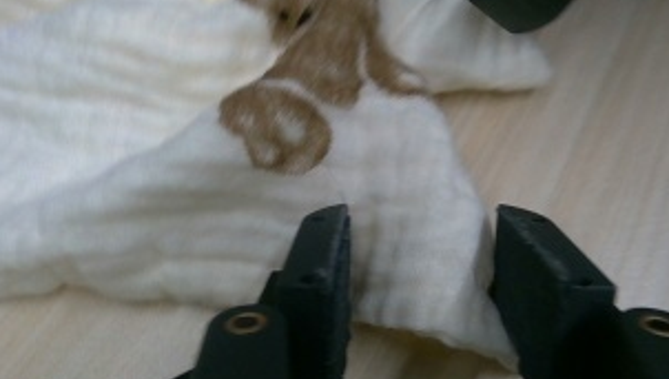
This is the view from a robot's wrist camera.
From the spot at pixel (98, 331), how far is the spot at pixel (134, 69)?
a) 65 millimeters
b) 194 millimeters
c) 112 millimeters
a) 65 millimeters
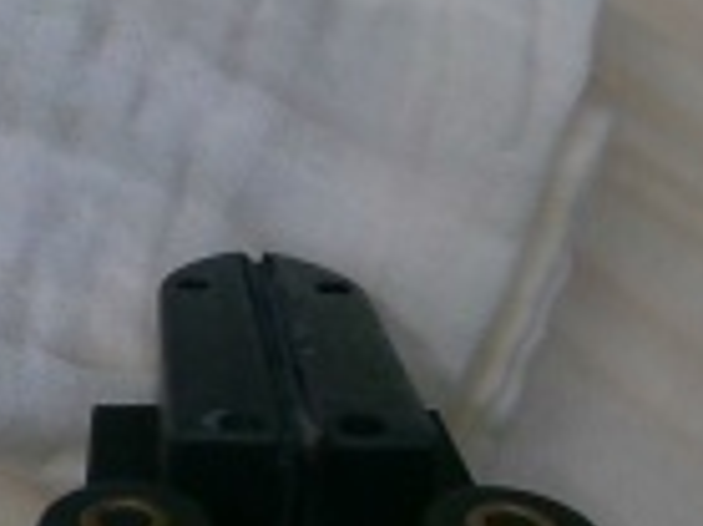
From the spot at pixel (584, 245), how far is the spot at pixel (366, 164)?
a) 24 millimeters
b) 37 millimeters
b) 37 millimeters
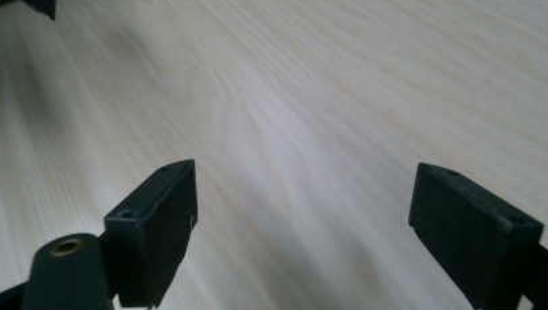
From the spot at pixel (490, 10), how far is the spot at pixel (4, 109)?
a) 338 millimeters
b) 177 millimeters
a) 338 millimeters
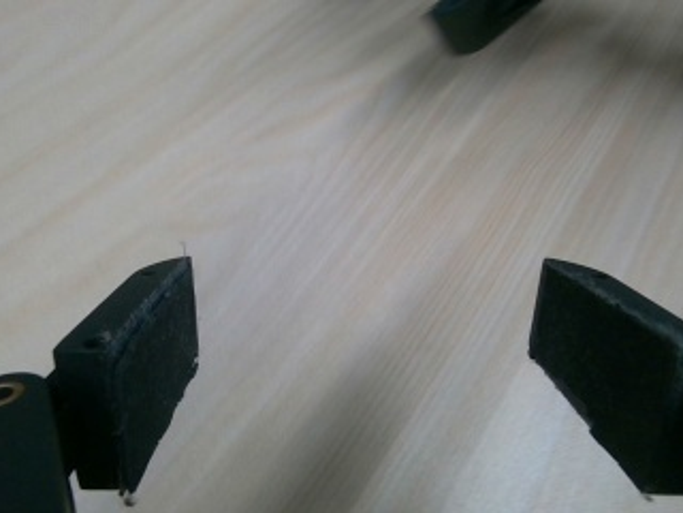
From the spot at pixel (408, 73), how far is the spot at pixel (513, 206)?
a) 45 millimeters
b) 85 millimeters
b) 85 millimeters
